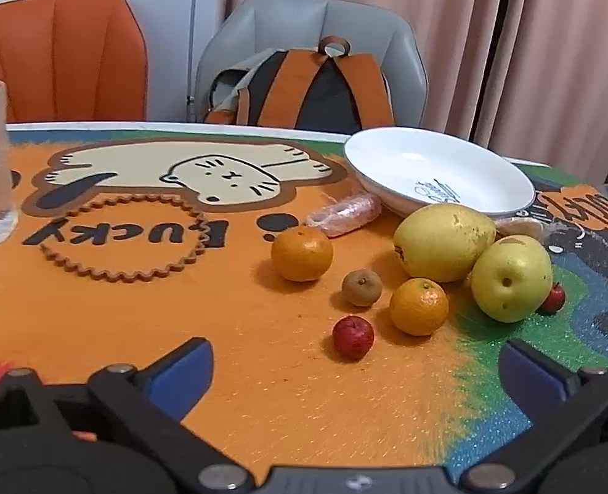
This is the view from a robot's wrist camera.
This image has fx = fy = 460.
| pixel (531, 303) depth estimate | 0.284 m |
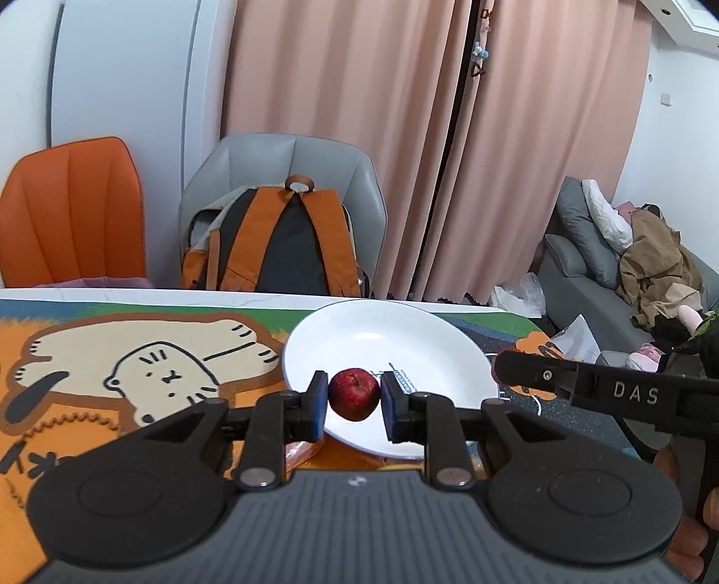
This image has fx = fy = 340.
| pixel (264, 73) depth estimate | 1.083 m |
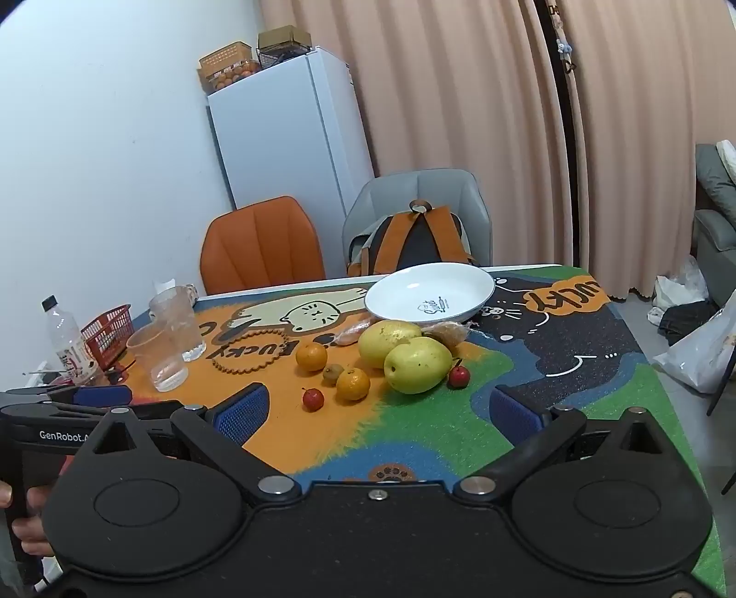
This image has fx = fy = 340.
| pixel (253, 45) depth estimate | 1.191 m |
